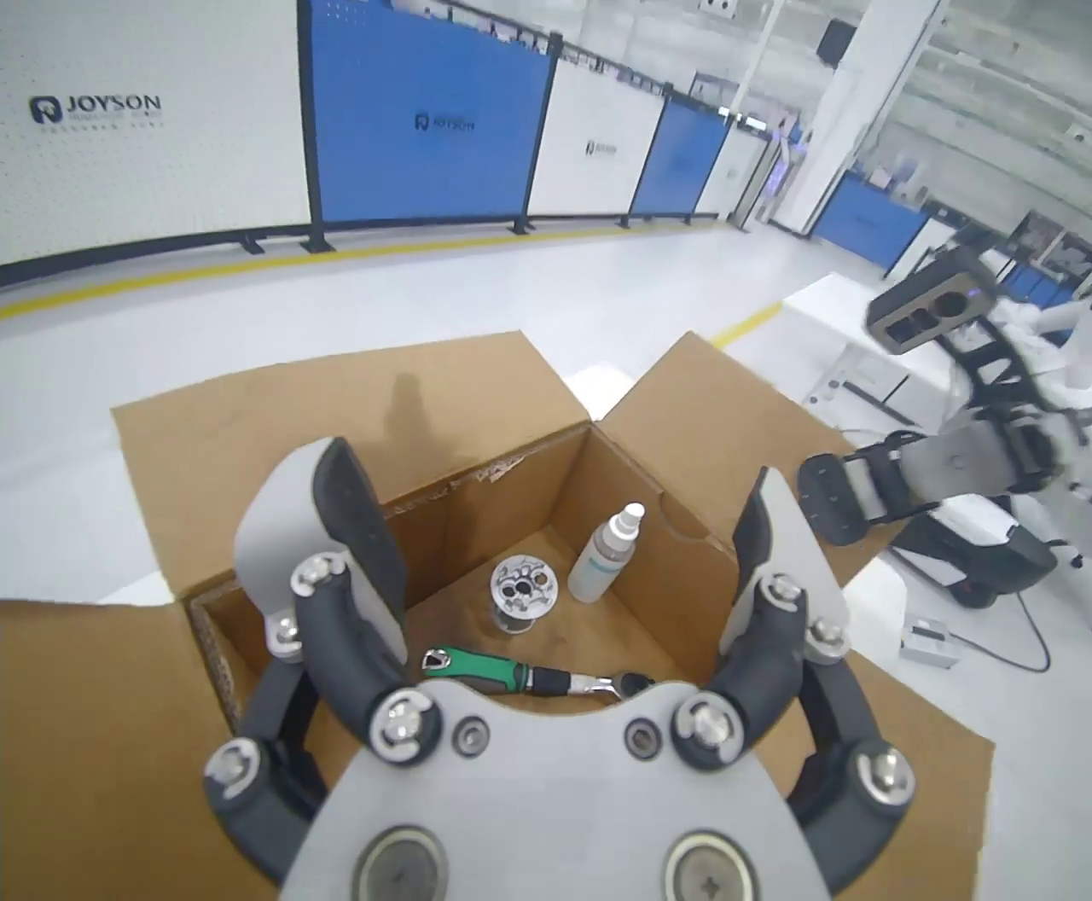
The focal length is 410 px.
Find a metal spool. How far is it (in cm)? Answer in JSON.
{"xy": [521, 590], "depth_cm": 35.2}
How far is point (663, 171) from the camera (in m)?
3.59
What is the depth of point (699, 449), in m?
0.32
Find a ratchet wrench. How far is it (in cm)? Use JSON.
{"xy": [505, 675], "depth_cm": 32.8}
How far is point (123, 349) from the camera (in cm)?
127.5
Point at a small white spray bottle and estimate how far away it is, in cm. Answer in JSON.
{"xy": [602, 555], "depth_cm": 35.3}
